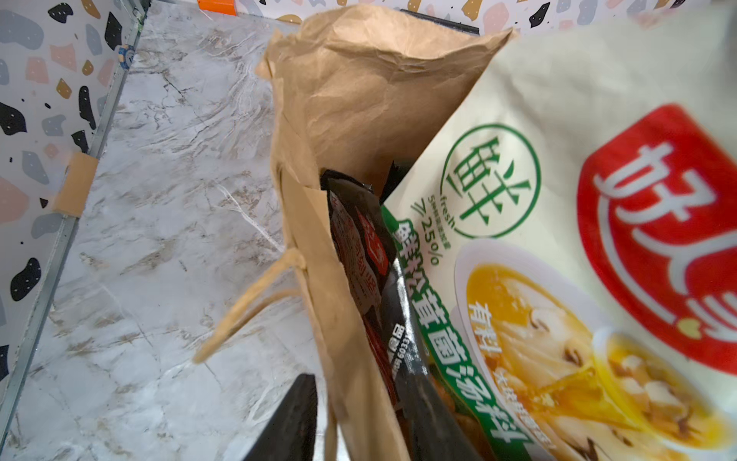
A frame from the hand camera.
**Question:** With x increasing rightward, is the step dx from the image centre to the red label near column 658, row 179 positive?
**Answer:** yes

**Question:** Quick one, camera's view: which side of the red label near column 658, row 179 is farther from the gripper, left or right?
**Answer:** right

